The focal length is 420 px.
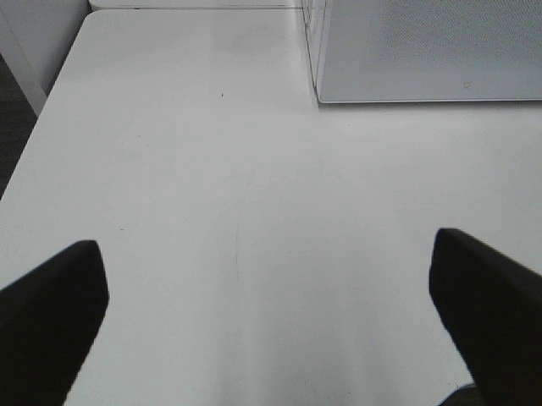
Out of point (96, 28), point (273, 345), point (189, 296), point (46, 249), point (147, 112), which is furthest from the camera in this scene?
point (96, 28)

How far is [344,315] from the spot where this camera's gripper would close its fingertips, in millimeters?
268

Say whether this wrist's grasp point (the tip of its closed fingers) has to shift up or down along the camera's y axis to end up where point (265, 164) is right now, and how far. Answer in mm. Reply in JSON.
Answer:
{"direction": "up", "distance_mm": 55}

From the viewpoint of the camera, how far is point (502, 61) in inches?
19.31

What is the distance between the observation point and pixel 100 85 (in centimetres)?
56.5

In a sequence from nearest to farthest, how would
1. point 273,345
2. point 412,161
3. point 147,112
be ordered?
point 273,345, point 412,161, point 147,112

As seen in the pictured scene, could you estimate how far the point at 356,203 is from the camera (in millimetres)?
445

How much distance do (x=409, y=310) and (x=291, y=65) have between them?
37.3 cm

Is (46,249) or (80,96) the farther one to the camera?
(80,96)

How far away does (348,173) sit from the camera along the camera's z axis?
47.1 cm

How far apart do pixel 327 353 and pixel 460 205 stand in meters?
0.215

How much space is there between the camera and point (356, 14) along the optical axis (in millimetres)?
433

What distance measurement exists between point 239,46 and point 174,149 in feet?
0.734

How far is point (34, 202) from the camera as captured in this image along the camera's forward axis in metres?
0.442

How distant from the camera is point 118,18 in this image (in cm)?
67.3

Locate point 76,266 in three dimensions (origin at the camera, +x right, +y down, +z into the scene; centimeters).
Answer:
(-4.8, 2.0, 10.4)

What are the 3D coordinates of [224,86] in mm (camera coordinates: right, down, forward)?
(-60, -133, 567)

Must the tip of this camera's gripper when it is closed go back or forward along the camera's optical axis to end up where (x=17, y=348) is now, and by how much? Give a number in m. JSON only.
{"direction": "back", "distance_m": 0.040}

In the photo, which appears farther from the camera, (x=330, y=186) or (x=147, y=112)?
(x=147, y=112)

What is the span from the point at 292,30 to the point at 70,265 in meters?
0.616

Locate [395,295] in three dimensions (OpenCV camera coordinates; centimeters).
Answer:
(11.3, 10.1, 37.9)

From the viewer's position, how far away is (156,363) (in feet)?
1.119

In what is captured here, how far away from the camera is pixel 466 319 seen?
106mm

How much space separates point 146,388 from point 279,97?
1.217 ft

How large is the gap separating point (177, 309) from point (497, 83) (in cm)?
45.2

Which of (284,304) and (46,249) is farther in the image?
(46,249)

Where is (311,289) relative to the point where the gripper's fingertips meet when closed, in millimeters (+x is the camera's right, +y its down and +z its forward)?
(38, 65, 261)
